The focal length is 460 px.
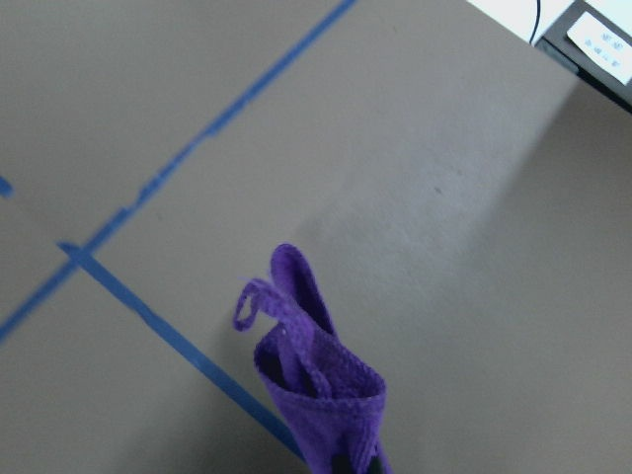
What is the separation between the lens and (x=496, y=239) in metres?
0.37

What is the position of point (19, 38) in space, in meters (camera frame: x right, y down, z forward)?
(-0.254, -0.169, 0.387)

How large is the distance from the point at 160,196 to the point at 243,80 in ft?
0.41

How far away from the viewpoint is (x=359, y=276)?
0.34m

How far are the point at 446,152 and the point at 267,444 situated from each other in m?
0.27

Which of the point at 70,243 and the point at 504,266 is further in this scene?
the point at 504,266

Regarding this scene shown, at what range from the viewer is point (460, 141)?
393 mm

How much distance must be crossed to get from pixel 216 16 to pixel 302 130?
0.14 m

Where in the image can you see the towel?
(317,396)

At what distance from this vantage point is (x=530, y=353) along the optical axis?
33.8cm

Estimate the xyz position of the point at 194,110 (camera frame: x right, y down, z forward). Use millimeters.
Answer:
(-102, -104, 380)

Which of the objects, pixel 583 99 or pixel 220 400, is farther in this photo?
pixel 583 99

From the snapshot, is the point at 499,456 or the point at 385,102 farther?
the point at 385,102

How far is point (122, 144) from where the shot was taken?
14.32 inches

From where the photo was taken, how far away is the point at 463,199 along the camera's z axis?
0.38m

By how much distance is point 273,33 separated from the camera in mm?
413

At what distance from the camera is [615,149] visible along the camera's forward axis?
15.92 inches

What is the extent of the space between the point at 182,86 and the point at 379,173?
182mm
